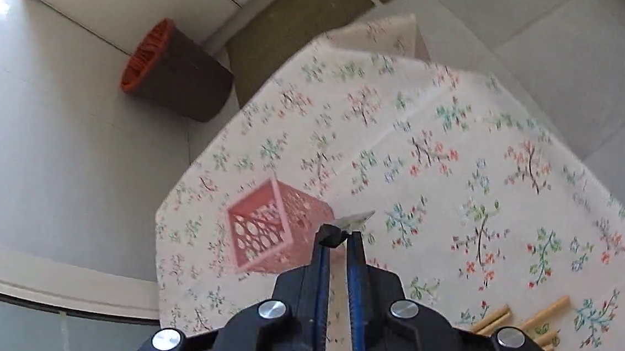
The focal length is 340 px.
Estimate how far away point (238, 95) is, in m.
1.028
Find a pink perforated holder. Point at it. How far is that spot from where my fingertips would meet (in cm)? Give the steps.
Where the fingertips would meet: pixel (341, 254), depth: about 12.9 cm
Pink perforated holder: pixel (272, 225), depth: about 37.9 cm
Ahead = object depth - fingertip depth = 37.9 - 12.9 = 25.0 cm
Right of the fingertips: about -7.7 cm
Down from the fingertips: about 3.8 cm
Straight-line distance = sqrt(ahead^2 + right^2 + down^2) = sqrt(25.0^2 + (-7.7)^2 + 3.8^2) = 26.4 cm
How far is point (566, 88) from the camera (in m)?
0.528
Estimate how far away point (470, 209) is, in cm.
31.3
